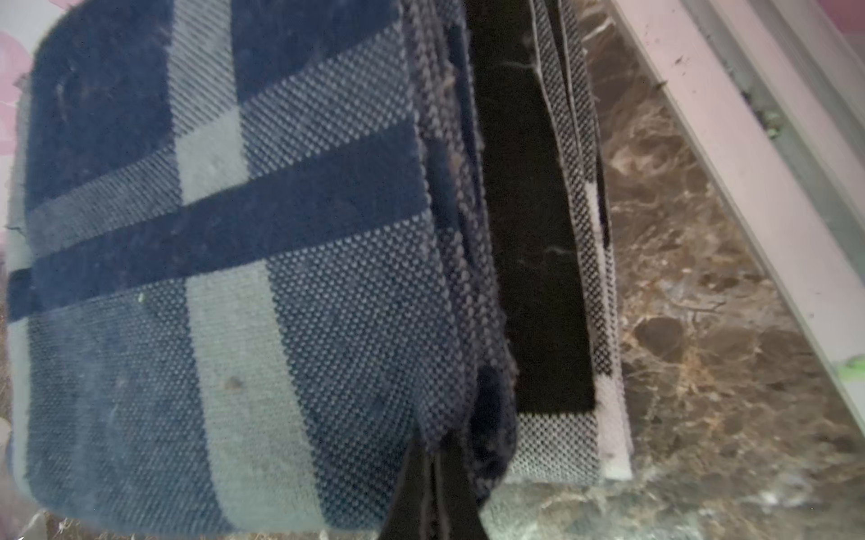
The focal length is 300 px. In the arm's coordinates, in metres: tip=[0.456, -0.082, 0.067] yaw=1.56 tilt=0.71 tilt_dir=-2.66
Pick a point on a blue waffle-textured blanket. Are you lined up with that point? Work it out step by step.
Blue waffle-textured blanket: at (257, 313)
Spot straight below the gripper: (431, 443)
Gap right in the image ~ -0.042 m
Gap up in the image ~ 0.038 m
Image right, in the arm's axes = (cos(yaw), sin(yaw)) = (cos(1.56), sin(1.56)) = (0.011, 1.000)
Image up, in the arm's axes = (-sin(yaw), cos(yaw)) = (-1.000, 0.011)
Move = gap right * image right + gap up * image up = -0.042 * (0.011, 1.000) + 0.038 * (-1.000, 0.011) = (-0.038, -0.042) m
New position = tip + move = (0.456, -0.082) + (-0.038, -0.042) = (0.418, -0.124) m
Distance to move = sqrt((-0.038)**2 + (-0.042)**2) = 0.057 m
Lined up (within 0.02 m)? 0.057 >= 0.02, so no
